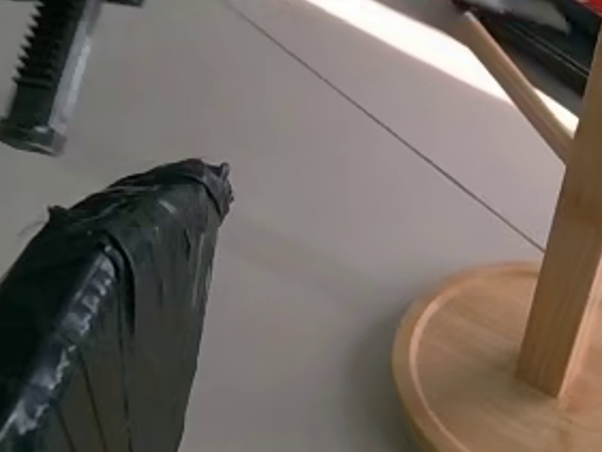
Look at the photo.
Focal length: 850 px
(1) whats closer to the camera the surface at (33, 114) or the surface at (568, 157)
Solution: surface at (33, 114)
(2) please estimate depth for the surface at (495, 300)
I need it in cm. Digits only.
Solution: 36.9
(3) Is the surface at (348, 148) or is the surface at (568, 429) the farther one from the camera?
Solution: surface at (348, 148)
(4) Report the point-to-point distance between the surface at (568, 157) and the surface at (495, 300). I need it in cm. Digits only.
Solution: 13.0
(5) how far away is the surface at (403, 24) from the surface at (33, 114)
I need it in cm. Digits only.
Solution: 44.5
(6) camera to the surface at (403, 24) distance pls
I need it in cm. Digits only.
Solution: 59.3
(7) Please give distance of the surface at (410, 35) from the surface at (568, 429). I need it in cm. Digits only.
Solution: 34.0
